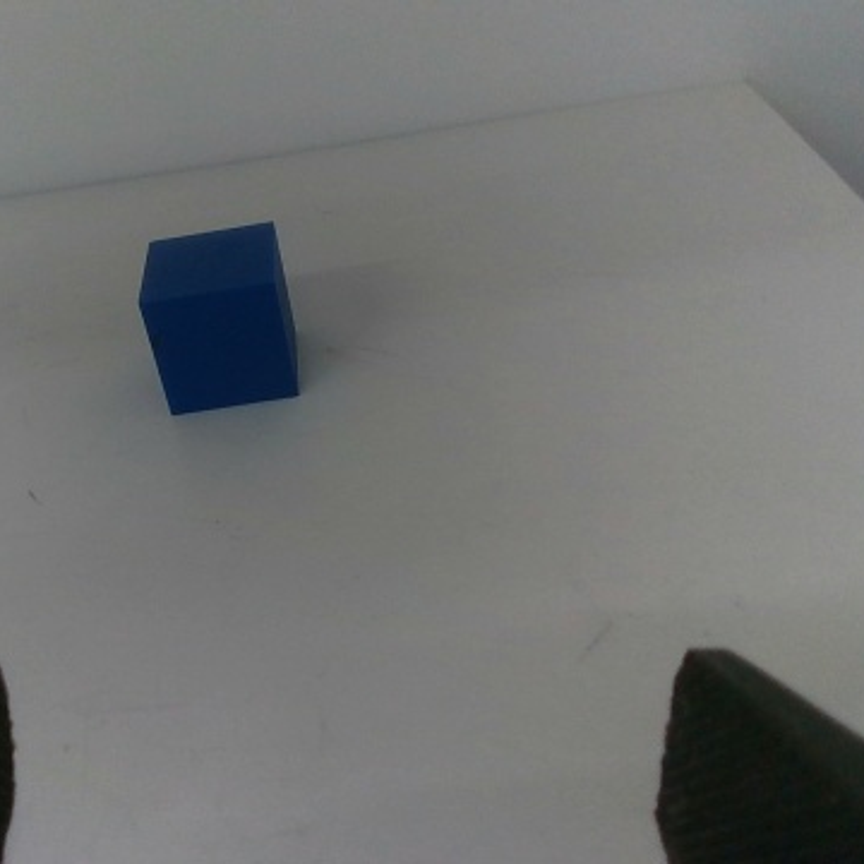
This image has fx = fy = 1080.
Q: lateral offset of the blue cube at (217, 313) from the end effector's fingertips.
3.2 centimetres to the left
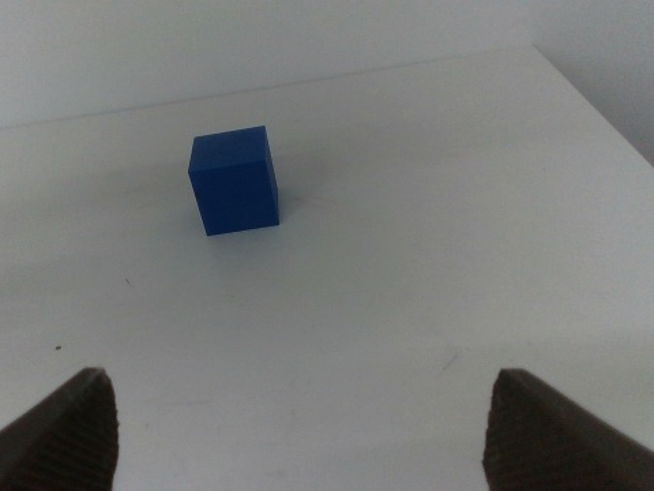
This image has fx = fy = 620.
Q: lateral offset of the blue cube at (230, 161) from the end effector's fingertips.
3.4 centimetres to the left
